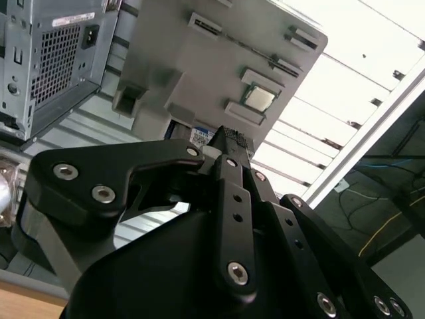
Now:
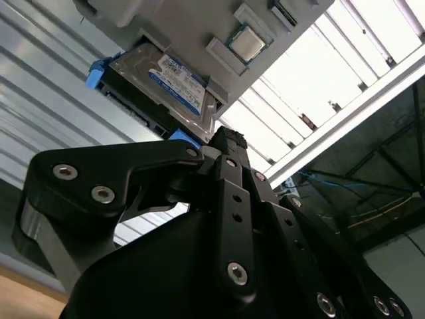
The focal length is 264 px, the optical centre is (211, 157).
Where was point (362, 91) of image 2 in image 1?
[378, 106]
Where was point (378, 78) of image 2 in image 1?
[390, 91]
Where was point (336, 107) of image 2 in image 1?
[355, 125]
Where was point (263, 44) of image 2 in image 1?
[273, 95]
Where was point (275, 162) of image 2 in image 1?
[310, 184]
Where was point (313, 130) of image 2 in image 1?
[339, 149]
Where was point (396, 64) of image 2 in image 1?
[404, 75]
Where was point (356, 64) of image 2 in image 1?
[365, 85]
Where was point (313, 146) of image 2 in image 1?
[343, 163]
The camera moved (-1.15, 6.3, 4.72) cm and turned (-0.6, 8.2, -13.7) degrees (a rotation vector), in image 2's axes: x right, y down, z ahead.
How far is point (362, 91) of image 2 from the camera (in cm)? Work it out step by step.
Match in image 1: (378, 106)
Lens distortion: small
With the camera's turn undone = (378, 106) rotated by (0.6, -8.2, 13.7) degrees = (336, 141)
Parallax in y = 141 - 91 = 50 px
Pixels from centre = 141 - 157 = -16 px
Depth = (focal length · move down - pixels from centre · move ahead) / parallax = (264 · 6.3 - (-16) · 4.72) / 50 = (1663.2 - (-75.52)) / 50 = 1738.72 / 50 = 34.8 cm
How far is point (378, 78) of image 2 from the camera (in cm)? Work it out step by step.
Match in image 1: (390, 91)
Lens distortion: small
With the camera's turn undone = (390, 91) rotated by (0.6, -8.2, 13.7) degrees = (350, 130)
Parallax in y = 130 - 78 = 52 px
Pixels from centre = 130 - 157 = -27 px
Depth = (focal length · move down - pixels from centre · move ahead) / parallax = (264 · 6.3 - (-27) · 4.72) / 52 = (1663.2 - (-127.44)) / 52 = 1790.64 / 52 = 34.4 cm
